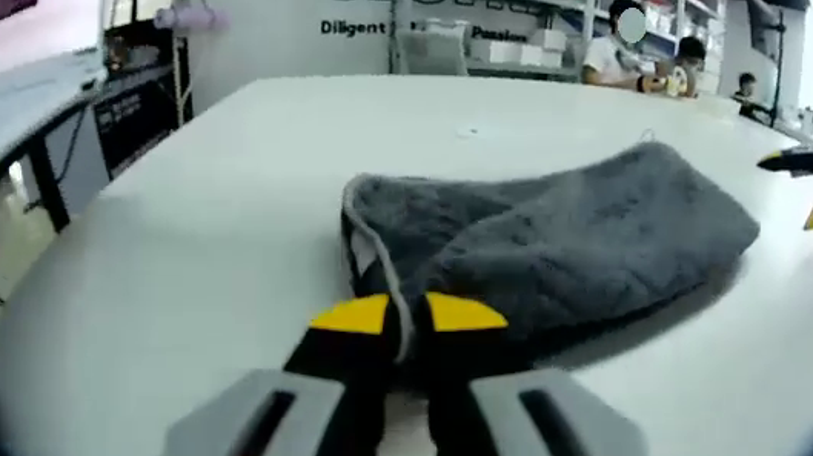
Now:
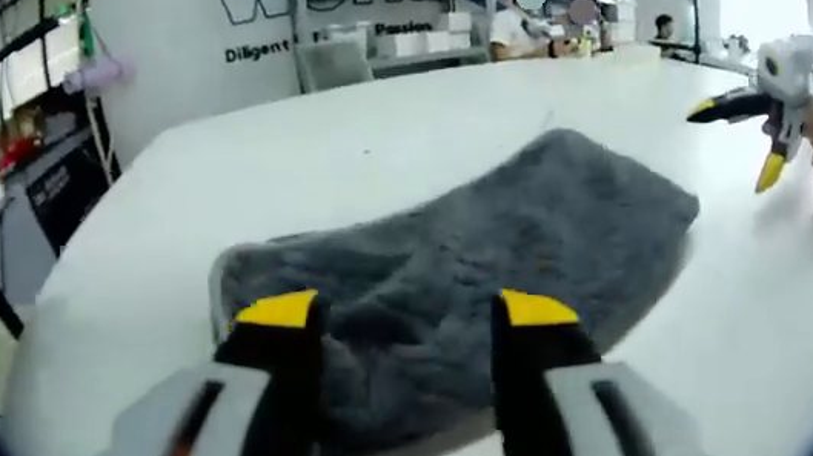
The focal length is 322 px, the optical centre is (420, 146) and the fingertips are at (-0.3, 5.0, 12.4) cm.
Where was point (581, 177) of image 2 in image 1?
[672, 181]
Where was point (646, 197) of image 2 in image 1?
[719, 209]
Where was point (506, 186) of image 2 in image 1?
[608, 177]
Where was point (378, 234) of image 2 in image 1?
[504, 190]
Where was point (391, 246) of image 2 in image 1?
[516, 201]
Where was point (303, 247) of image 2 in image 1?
[435, 187]
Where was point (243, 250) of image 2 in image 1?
[376, 179]
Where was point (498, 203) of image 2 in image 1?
[602, 188]
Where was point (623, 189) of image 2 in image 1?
[702, 198]
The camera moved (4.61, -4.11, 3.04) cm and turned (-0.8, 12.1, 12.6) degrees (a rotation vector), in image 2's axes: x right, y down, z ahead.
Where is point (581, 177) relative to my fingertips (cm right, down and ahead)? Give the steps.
Same point in image 1: (672, 181)
Lens distortion: too large to triangulate
Depth by eye: about 24.0 cm
Right of the camera: about 13.3 cm
Down from the camera: about 2.5 cm
From the fingertips = (right, down, depth) - fingertips = (13.3, 2.5, 24.0) - (-0.3, 5.0, 12.4) = (13.6, -2.5, 11.6) cm
If I closed now, would that point be between the fingertips? no
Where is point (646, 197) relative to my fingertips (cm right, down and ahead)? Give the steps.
Same point in image 1: (719, 209)
Lens distortion: too large to triangulate
Depth by eye: about 20.5 cm
Right of the camera: about 17.8 cm
Down from the camera: about 4.0 cm
From the fingertips = (right, down, depth) - fingertips = (17.8, 4.0, 20.5) - (-0.3, 5.0, 12.4) = (18.1, -1.0, 8.1) cm
If I closed now, would that point be between the fingertips? no
